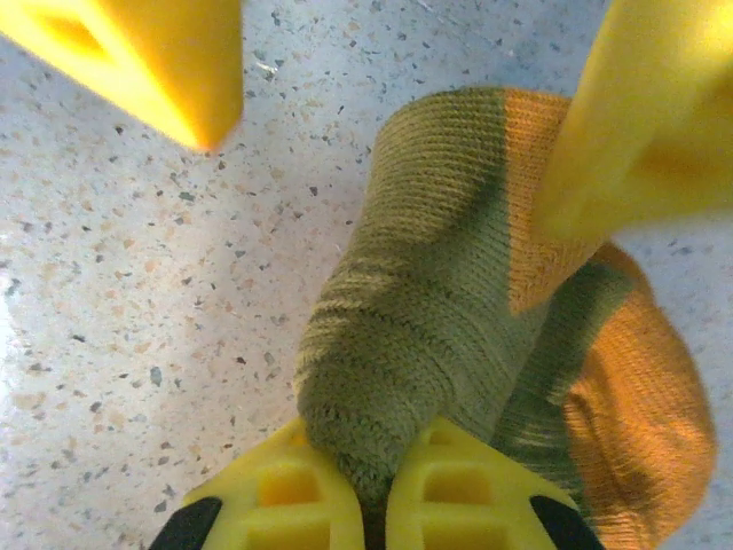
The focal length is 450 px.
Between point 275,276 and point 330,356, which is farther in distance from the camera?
point 275,276

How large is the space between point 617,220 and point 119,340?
108 millimetres

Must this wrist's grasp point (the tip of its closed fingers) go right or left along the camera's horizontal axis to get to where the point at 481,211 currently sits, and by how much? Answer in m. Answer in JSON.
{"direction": "right", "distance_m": 0.023}

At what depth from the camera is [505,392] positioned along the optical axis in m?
0.105

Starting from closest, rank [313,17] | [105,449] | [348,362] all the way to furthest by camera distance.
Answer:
1. [348,362]
2. [105,449]
3. [313,17]

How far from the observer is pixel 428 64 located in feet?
0.517

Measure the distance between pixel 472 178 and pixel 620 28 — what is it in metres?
0.040

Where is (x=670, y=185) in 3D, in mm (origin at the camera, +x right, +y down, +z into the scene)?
(38, -12, 56)

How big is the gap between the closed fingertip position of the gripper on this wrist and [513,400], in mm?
46

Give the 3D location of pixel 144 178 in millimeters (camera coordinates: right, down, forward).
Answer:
(-59, -27, 119)

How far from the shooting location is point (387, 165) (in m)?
0.105

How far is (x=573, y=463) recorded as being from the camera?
0.117 m

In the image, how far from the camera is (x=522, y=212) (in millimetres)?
96

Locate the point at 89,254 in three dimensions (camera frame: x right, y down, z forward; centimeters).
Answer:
(-6.9, -0.6, 11.0)

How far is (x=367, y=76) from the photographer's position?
148mm

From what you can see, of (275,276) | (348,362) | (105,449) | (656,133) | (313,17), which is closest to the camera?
(656,133)

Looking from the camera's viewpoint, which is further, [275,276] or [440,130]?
[275,276]

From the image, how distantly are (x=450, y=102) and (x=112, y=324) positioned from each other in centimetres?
9.6

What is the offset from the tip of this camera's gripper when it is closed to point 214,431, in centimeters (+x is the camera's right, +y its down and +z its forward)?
(-3.9, 0.2, 1.5)

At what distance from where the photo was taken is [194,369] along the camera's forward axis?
11.1cm

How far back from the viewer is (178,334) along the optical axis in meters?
0.112

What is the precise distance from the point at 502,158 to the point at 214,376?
3.37 inches

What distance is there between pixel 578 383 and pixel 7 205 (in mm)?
155

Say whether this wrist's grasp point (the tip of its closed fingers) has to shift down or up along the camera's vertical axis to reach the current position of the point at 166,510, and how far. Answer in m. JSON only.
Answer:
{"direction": "down", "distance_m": 0.018}

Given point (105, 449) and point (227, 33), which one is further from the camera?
point (105, 449)

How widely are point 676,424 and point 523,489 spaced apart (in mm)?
74

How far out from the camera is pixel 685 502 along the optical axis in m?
0.108
